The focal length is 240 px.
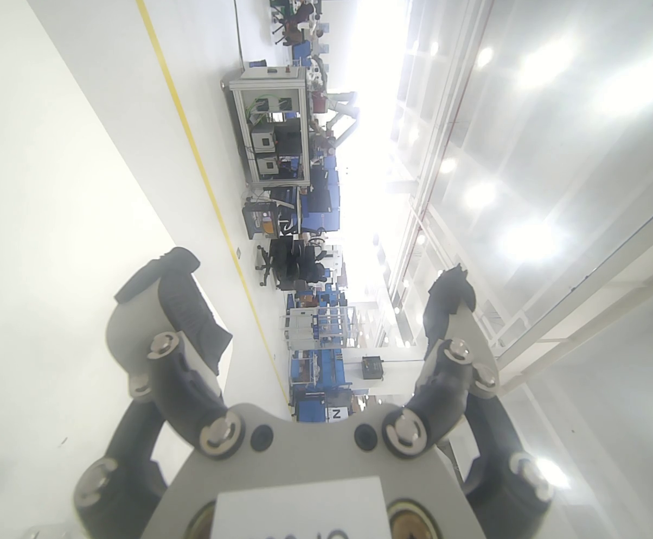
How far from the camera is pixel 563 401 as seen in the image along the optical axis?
3986 millimetres

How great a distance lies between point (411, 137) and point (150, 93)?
679.6 centimetres

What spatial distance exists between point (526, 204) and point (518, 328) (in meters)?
2.293

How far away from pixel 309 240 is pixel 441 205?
3978mm

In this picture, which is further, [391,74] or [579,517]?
[391,74]

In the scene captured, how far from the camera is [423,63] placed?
5.891 metres

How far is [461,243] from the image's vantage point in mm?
5855

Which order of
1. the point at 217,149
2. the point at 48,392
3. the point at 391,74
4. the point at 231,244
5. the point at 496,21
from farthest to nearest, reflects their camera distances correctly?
1. the point at 391,74
2. the point at 496,21
3. the point at 231,244
4. the point at 217,149
5. the point at 48,392

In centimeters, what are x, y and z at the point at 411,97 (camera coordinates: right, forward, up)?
(225.0, 640.1, 457.8)

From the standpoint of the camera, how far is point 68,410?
1.038ft

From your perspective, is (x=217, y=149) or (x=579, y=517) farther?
(x=579, y=517)

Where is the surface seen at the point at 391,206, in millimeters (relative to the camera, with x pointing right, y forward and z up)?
(1959, 7337, 1919)

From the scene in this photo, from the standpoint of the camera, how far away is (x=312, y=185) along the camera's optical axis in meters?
3.415

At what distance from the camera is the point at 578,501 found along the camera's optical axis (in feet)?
12.290

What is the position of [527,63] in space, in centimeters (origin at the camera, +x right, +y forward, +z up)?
(326.2, 394.6, 334.6)

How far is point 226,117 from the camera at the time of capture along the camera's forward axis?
2614 millimetres

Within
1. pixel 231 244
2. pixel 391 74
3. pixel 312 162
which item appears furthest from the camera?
pixel 391 74

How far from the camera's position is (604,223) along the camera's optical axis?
3.171 m

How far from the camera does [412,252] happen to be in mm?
7785

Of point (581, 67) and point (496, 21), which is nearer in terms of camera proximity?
point (581, 67)

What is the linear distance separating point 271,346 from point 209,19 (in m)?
4.380

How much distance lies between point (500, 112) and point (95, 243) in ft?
20.224

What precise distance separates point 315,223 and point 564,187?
12.210ft
